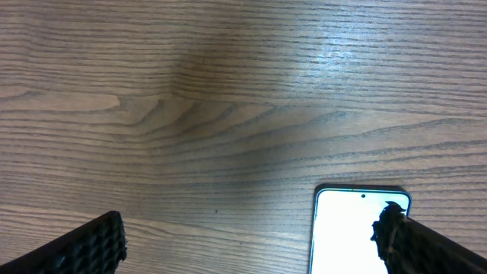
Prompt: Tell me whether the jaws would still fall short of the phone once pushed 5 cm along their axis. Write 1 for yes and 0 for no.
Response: 1

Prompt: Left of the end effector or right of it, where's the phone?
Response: Right.

